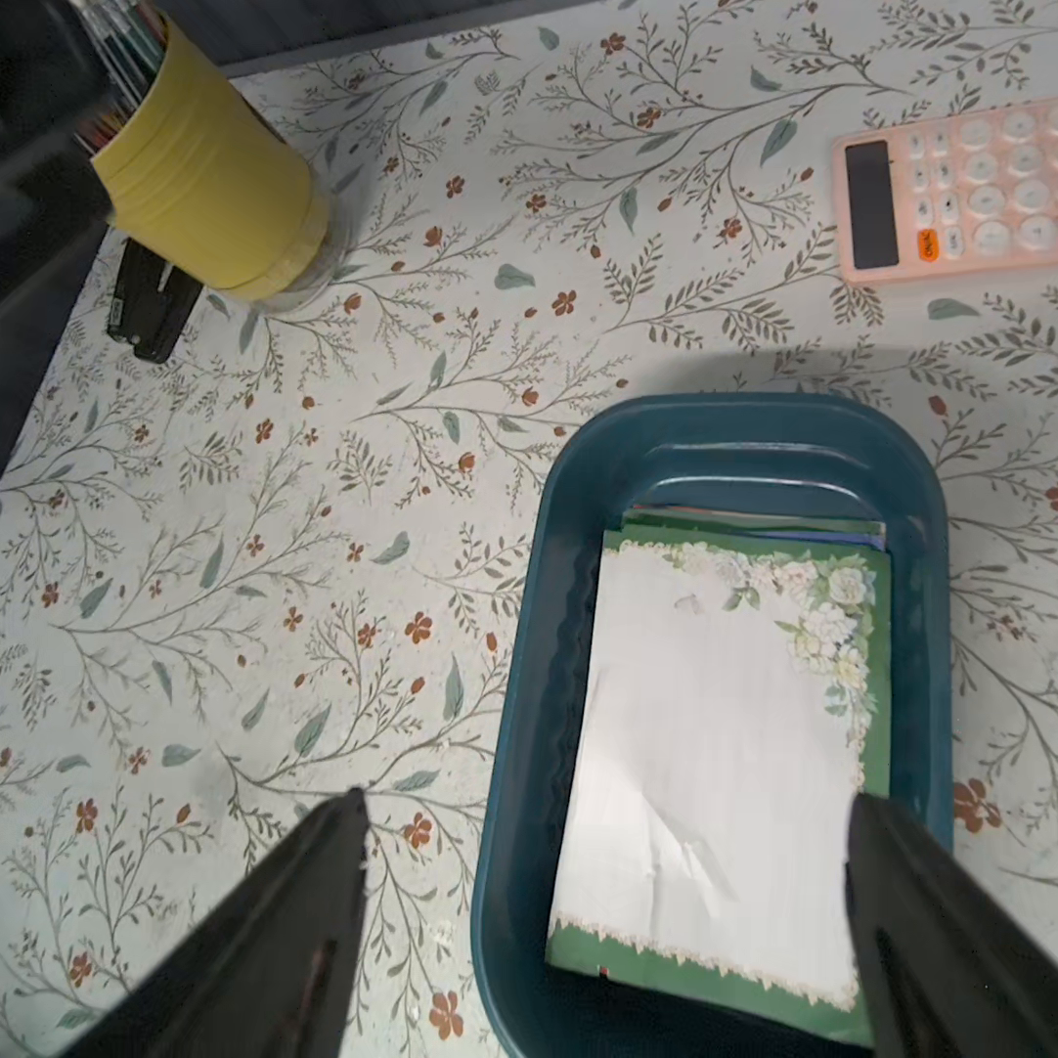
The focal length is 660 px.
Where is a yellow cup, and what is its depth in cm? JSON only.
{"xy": [214, 192], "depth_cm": 39.4}
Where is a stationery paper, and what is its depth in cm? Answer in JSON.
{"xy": [735, 709], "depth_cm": 29.0}
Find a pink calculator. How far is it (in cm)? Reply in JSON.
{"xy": [1023, 184], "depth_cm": 32.0}
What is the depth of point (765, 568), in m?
0.309
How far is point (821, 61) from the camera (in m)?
0.402
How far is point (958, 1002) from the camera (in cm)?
7.0
